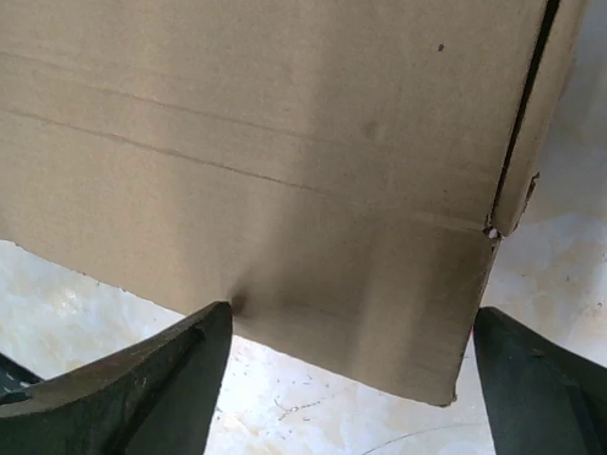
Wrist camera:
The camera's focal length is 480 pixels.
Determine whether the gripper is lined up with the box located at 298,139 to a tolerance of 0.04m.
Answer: Nope.
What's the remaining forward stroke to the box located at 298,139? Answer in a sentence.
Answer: Along the tool axis, the box located at 298,139 sits beyond the tool tip by 0.7in.
